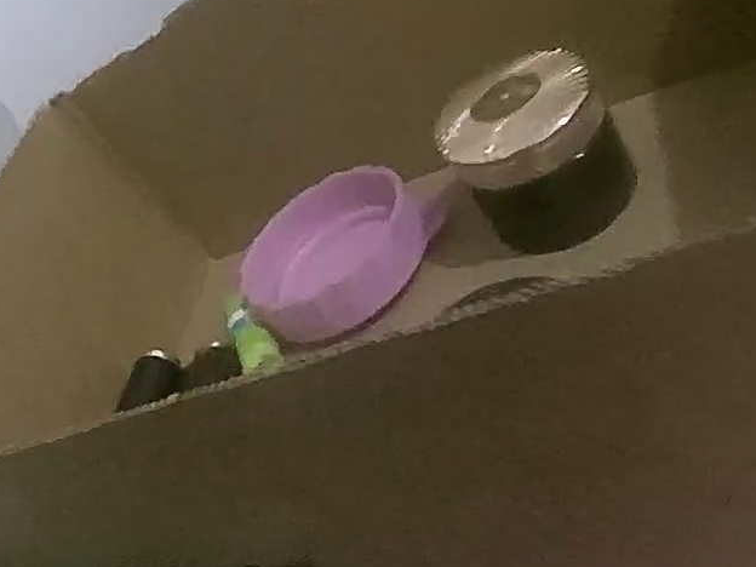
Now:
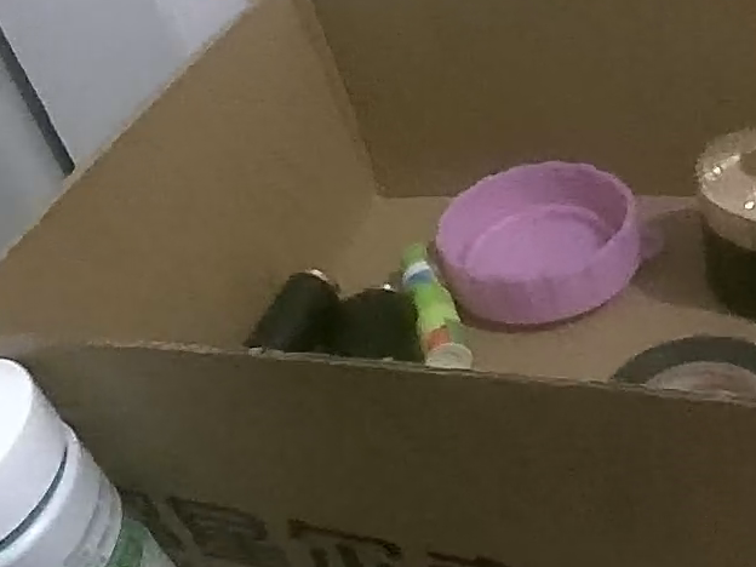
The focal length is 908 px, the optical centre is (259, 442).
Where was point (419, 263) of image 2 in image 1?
[238, 312]
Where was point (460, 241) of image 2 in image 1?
[270, 279]
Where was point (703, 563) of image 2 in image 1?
[403, 513]
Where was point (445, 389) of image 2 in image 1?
[102, 439]
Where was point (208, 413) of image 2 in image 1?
out of view
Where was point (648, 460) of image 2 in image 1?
[278, 441]
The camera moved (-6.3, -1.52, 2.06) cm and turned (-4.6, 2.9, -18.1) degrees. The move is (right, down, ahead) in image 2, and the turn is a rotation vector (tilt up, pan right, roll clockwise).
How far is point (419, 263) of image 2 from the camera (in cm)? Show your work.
Match in image 1: (238, 312)
Lens distortion: small
Corrected for the turn = (238, 312) rotated by (4.6, -2.9, 18.1) degrees = (246, 230)
Shift in x = 246 - 419 = -173 px
Pixels from centre = 246 - 259 = -13 px
Depth = (focal length * move right - pixels from centre * move ahead) / shift = (908 * (-6.3) - (-13) * 2.06) / (-173) = (-5720.4 - (-26.78)) / (-173) = -5693.62 / (-173) = 32.9 cm
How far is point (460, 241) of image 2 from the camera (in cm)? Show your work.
Match in image 1: (270, 279)
Lens distortion: too large to triangulate
Depth by eye: about 31.7 cm
